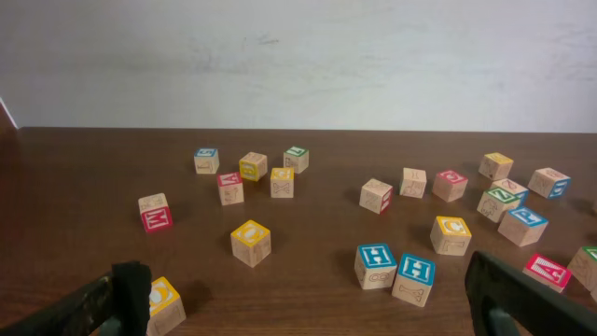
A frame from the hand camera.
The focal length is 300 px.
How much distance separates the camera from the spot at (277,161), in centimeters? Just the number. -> 51.3
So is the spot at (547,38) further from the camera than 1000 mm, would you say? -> nope
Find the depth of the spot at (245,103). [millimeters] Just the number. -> 603
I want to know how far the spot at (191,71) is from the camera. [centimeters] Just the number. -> 57.0
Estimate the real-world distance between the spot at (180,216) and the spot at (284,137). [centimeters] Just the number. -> 27.2
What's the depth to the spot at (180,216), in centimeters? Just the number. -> 38.5
